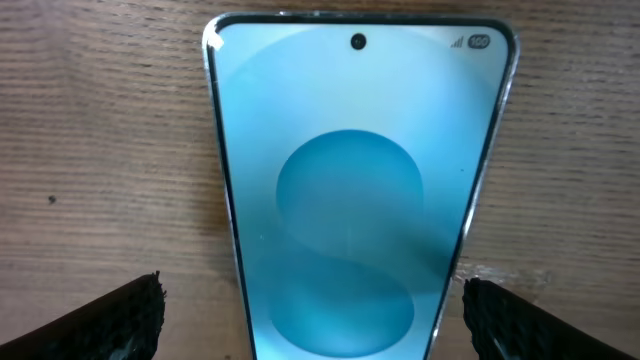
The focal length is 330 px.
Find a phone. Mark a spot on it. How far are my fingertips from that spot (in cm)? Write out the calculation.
Where the fingertips would meet: at (317, 296), depth ≈ 9.5 cm
Phone: at (358, 98), depth ≈ 7.8 cm
Forward = object depth - fingertip depth = 7.8 - 9.5 = -1.7 cm
Right of the fingertips ≈ 1.0 cm
Down from the fingertips ≈ -5.4 cm
Total distance = √(forward² + right² + down²) = √((-1.7)² + 1.0² + (-5.4)²) = 5.7 cm
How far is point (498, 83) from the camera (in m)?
0.075
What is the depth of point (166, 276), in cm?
11.9
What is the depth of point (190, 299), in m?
0.125
